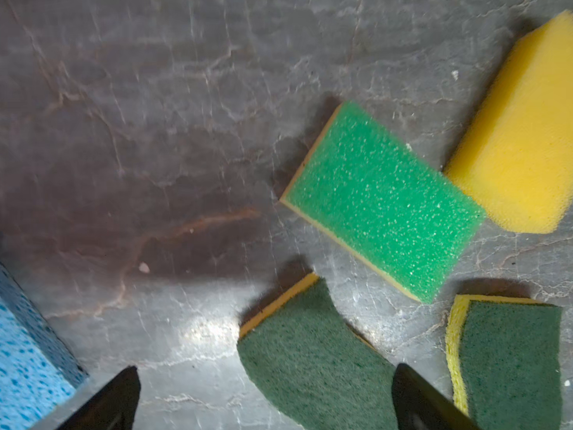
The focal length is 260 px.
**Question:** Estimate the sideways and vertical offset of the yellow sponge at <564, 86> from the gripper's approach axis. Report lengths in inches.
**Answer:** The in-plane displacement from the gripper axis to the yellow sponge at <564, 86> amounts to 7.2 inches to the right and 3.5 inches up.

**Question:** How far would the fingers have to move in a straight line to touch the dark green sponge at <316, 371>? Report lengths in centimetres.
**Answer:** 7.8 centimetres, roughly.

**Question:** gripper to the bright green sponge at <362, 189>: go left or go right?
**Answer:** Going by the photo, right.

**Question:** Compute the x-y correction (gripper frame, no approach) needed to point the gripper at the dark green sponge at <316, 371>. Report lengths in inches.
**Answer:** In the end effector's frame, pointing the fingers straight at the dark green sponge at <316, 371> calls for a shift of 1.2 inches to the right and 2.2 inches down.

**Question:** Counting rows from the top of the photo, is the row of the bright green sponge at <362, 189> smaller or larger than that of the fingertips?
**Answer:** The row number is smaller for the bright green sponge at <362, 189>.

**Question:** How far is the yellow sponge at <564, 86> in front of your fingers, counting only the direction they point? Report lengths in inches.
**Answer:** Still 4.6 inches.

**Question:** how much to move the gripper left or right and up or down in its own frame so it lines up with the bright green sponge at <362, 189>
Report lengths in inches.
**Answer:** It's 2.3 inches to the right and 1.5 inches up.

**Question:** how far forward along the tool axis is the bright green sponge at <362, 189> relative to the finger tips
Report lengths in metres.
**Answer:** 0.090 metres forward.

